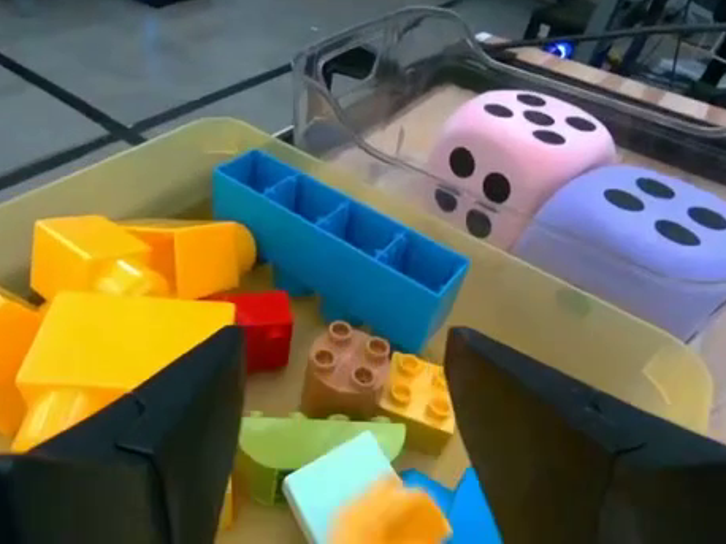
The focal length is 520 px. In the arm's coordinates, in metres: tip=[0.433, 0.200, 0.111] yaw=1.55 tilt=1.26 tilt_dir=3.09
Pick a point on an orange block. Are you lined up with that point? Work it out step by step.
Orange block: pixel (392, 511)
Spot straight below the gripper: (317, 512)
Offset right in the picture ≈ 0.022 m
Offset up in the picture ≈ 0.000 m
Picture right, in the arm's axes = (cos(yaw), sin(yaw)) = (cos(1.55), sin(1.55)) = (0.021, 1.000)
Picture up, in the arm's axes = (-sin(yaw), cos(yaw)) = (-1.000, 0.021)
Move = offset right · picture right + offset up · picture up = 0.022 · (0.021, 1.000) + 0.000 · (-1.000, 0.021) = (0.000, 0.022) m
Target = tip + move = (0.433, 0.200) + (0.000, 0.022) = (0.433, 0.222) m
Distance to move = √(0.000² + 0.022²) = 0.022 m
Lined up (within 0.02 m)? 0.022 ≥ 0.02, so no
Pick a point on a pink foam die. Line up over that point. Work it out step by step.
Pink foam die: pixel (527, 153)
Spot straight below the gripper: (317, 512)
Offset right in the picture ≈ 0.103 m
Offset up in the picture ≈ 0.159 m
Picture right, in the arm's axes = (cos(yaw), sin(yaw)) = (cos(1.55), sin(1.55)) = (0.021, 1.000)
Picture up, in the arm's axes = (-sin(yaw), cos(yaw)) = (-1.000, 0.021)
Move = offset right · picture right + offset up · picture up = 0.103 · (0.021, 1.000) + 0.159 · (-1.000, 0.021) = (-0.157, 0.106) m
Target = tip + move = (0.433, 0.200) + (-0.157, 0.106) = (0.276, 0.306) m
Distance to move = √((-0.157)² + 0.106²) = 0.189 m
Lined up before the move (within 0.02 m)? 0.189 ≥ 0.02, so no
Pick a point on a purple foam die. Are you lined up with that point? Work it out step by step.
Purple foam die: pixel (653, 238)
Spot straight below the gripper: (317, 512)
Offset right in the picture ≈ 0.134 m
Offset up in the picture ≈ 0.094 m
Picture right, in the arm's axes = (cos(yaw), sin(yaw)) = (cos(1.55), sin(1.55)) = (0.021, 1.000)
Picture up, in the arm's axes = (-sin(yaw), cos(yaw)) = (-1.000, 0.021)
Move = offset right · picture right + offset up · picture up = 0.134 · (0.021, 1.000) + 0.094 · (-1.000, 0.021) = (-0.091, 0.136) m
Target = tip + move = (0.433, 0.200) + (-0.091, 0.136) = (0.342, 0.336) m
Distance to move = √((-0.091)² + 0.136²) = 0.164 m
Lined up (within 0.02 m)? 0.164 ≥ 0.02, so no
